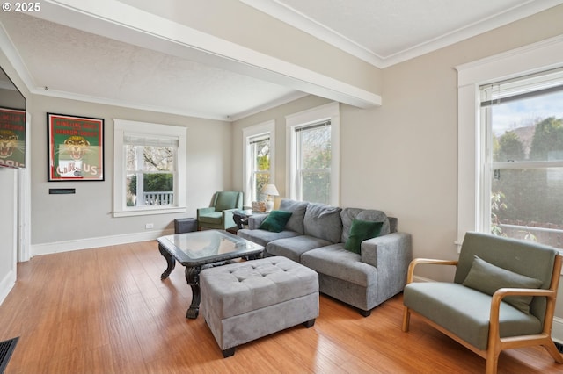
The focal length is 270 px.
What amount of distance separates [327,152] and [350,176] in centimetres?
60

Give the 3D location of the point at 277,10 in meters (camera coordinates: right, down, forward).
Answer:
(-0.03, -1.45, 2.17)

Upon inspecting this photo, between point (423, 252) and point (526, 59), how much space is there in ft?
6.39

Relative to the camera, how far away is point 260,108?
17.0ft

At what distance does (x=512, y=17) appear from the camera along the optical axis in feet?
7.32

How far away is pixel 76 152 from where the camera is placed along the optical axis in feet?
14.8

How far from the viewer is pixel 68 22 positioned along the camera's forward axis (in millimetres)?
1542

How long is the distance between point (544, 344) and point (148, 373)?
2610 mm

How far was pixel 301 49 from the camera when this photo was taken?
2398mm

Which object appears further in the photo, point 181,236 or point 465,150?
point 181,236

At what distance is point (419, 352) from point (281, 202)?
2806 millimetres

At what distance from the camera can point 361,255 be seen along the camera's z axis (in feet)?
8.41

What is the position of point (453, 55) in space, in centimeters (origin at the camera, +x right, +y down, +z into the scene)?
(170, -130, 262)

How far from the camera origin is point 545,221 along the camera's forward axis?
220 centimetres

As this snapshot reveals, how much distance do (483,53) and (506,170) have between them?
3.56ft

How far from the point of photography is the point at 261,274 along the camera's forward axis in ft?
7.27

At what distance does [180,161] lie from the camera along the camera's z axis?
5527mm

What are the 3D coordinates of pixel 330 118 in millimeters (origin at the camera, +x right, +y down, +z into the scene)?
(704, -996, 3836)

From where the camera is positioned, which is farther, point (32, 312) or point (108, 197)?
point (108, 197)

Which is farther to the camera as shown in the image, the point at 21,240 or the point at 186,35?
the point at 21,240

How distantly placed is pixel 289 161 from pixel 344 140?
1129 millimetres

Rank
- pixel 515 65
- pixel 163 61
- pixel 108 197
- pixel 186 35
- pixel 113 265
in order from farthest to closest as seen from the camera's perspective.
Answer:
1. pixel 108 197
2. pixel 113 265
3. pixel 163 61
4. pixel 515 65
5. pixel 186 35

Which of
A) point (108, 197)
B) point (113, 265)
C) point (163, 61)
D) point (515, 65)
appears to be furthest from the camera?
point (108, 197)
